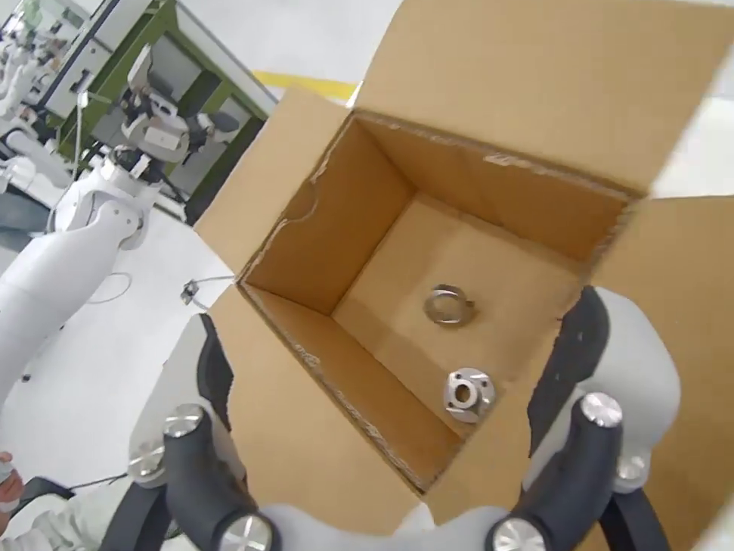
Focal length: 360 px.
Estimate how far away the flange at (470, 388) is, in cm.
37.3
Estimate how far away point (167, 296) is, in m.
2.013
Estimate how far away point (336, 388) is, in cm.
29.0
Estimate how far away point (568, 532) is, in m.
0.058
